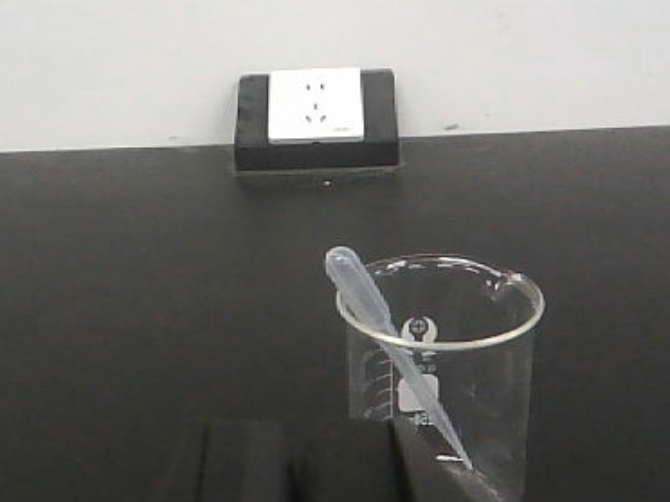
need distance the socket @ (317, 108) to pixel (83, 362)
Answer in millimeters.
Around 392mm.

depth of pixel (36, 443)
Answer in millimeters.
Around 418mm.

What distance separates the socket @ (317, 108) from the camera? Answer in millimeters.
Around 808mm.

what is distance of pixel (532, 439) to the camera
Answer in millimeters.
Around 409mm.

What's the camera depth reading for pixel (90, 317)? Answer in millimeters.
Around 540mm.

